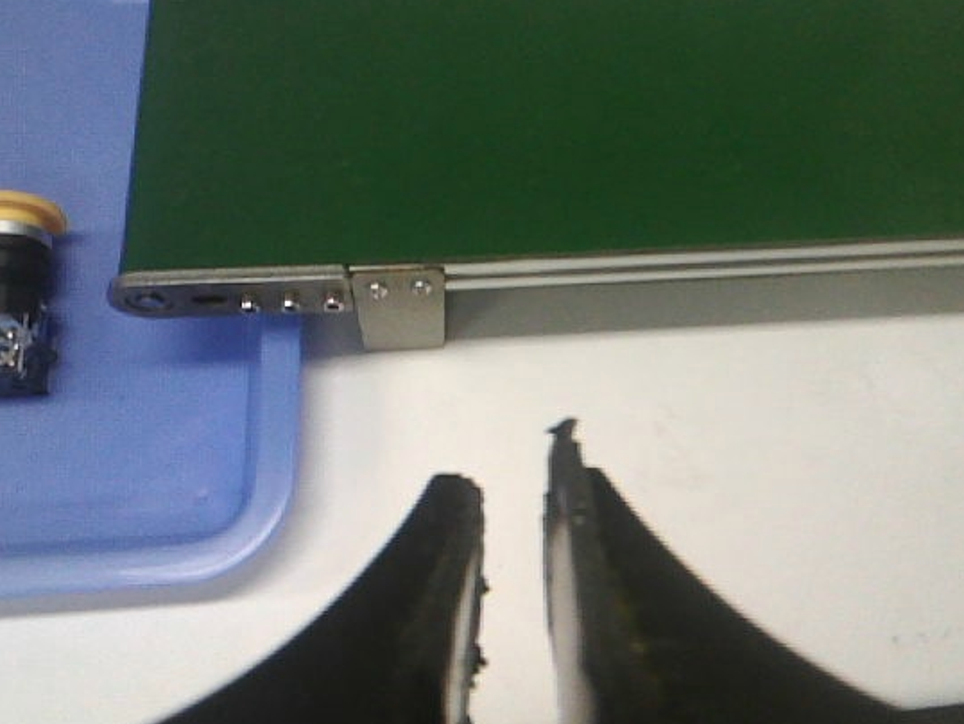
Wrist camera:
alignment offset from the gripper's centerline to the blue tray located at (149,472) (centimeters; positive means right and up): (-13.6, -9.8)
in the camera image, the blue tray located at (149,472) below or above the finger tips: above
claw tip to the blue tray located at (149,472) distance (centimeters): 26.2
